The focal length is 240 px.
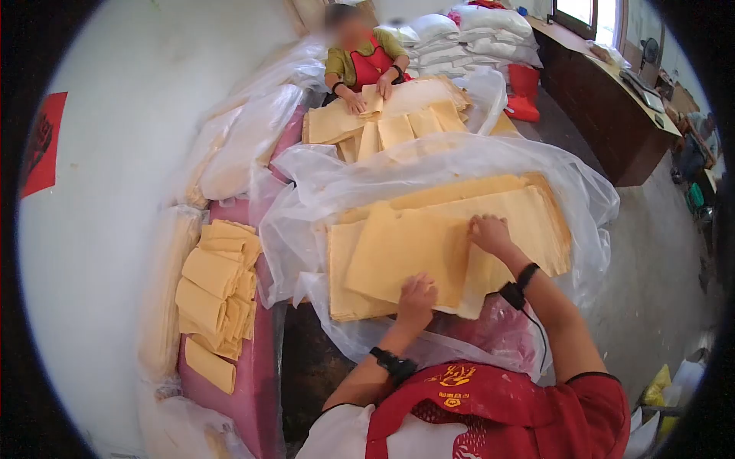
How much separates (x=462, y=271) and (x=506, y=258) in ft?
0.434

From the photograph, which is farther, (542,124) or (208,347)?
(542,124)

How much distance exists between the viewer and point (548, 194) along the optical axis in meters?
0.588

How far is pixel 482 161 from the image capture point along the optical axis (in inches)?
26.87

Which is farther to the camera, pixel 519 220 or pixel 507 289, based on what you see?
pixel 519 220

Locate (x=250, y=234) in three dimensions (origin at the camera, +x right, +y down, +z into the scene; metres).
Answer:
(-0.420, 0.003, 0.708)

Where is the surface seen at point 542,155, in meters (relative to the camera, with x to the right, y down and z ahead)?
(0.560, -0.262, 0.604)

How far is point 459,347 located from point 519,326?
212mm

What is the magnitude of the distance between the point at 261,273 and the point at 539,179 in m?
0.947

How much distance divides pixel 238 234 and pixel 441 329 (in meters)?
0.709

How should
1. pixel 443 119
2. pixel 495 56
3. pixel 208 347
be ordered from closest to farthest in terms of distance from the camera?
pixel 208 347 → pixel 443 119 → pixel 495 56

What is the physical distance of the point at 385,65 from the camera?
106.2 centimetres

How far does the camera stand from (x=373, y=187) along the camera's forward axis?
72.1 cm

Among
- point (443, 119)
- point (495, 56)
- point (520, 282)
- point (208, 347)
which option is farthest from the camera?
point (495, 56)

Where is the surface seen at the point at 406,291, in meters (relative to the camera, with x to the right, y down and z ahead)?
(0.070, 0.131, 0.513)

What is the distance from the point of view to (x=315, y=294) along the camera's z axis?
0.609 m

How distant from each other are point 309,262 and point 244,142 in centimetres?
69.7

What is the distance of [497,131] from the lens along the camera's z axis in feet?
2.601

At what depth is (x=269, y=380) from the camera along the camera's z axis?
22.34 inches

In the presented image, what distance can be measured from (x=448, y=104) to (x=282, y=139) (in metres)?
0.749

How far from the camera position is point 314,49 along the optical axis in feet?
4.229

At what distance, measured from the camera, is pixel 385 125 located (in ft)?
2.818

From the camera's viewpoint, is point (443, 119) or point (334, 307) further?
point (443, 119)
